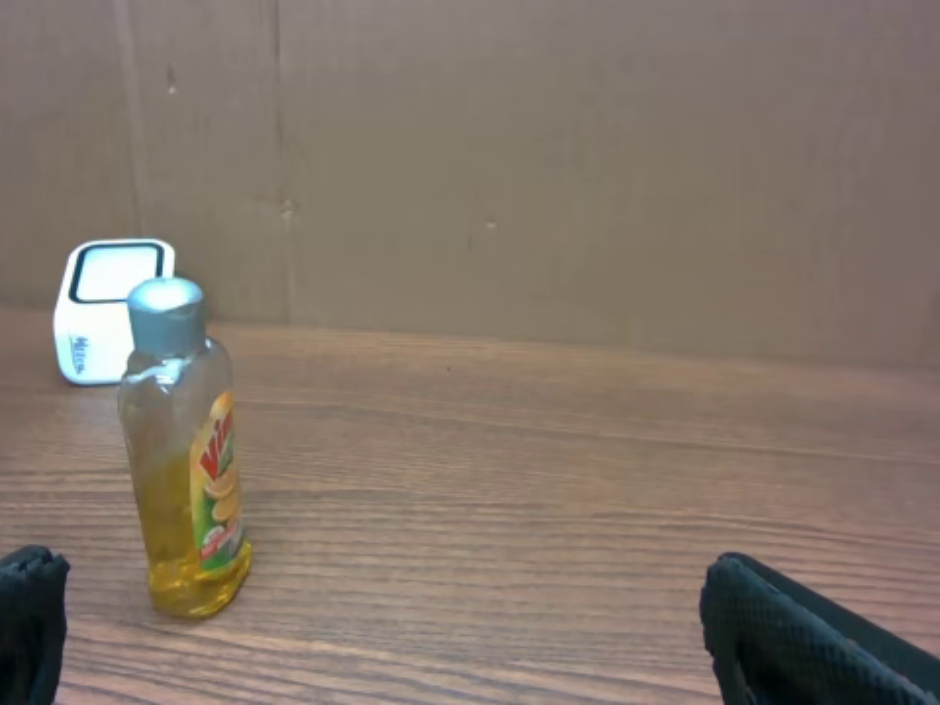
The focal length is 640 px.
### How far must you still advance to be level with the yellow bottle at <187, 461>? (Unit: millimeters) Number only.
165

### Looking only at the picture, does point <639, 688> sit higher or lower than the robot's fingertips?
lower

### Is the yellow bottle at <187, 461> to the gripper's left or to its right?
left

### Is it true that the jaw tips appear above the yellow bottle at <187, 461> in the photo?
no

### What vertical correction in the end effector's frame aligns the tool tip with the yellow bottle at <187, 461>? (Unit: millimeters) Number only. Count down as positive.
92

